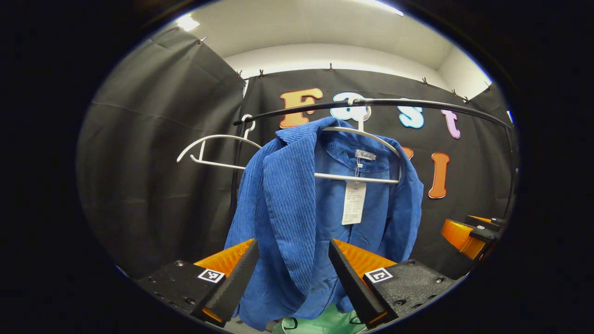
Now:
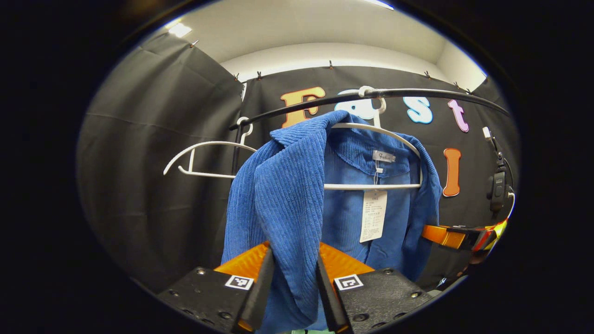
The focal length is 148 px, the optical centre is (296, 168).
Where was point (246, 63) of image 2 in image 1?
[249, 60]
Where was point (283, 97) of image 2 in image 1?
[282, 96]
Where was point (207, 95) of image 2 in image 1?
[211, 90]
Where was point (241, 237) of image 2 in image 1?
[250, 209]
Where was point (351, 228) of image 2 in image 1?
[334, 212]
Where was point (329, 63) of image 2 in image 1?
[329, 65]
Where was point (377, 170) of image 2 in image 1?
[358, 165]
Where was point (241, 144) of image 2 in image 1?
[245, 138]
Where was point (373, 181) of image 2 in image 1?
[355, 174]
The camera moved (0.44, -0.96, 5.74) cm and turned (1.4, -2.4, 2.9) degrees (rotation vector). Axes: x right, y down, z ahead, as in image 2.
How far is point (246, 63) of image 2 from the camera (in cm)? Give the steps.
In image 1: (249, 60)
Lens distortion: too large to triangulate
Estimated depth ~ 100.4 cm
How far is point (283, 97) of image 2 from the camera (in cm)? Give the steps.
In image 1: (282, 96)
Lens distortion: too large to triangulate
Estimated depth ~ 84.5 cm
